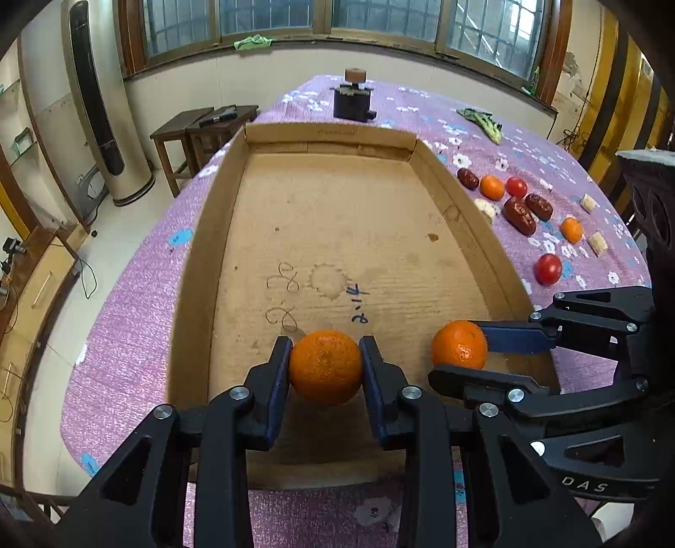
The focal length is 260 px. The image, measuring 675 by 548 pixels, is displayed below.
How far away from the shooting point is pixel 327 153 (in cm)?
27.6

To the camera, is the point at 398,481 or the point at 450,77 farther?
the point at 450,77

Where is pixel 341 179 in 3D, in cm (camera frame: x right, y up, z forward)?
(1.7, 9.6, 24.4)

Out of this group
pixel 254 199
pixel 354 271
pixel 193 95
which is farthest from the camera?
pixel 193 95

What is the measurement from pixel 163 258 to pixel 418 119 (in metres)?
0.475

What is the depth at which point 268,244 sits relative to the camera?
0.604ft

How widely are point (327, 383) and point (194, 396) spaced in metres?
0.066

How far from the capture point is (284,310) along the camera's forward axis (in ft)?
0.505

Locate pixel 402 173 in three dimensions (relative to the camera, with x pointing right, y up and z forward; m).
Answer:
(0.087, 0.116, 0.268)

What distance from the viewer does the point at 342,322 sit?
0.152 meters

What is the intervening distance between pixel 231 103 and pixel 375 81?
105.8cm

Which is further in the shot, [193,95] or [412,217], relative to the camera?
[193,95]

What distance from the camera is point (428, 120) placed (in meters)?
0.411

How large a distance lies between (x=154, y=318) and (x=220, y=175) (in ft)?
0.385

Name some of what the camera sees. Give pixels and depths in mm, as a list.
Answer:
- purple flowered desk (127,295): 156 mm
- cardboard tray (198,253): 140 mm
- black block (352,101): 330 mm

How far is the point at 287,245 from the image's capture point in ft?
0.605

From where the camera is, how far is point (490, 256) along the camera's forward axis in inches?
6.76

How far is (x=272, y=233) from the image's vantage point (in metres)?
0.191
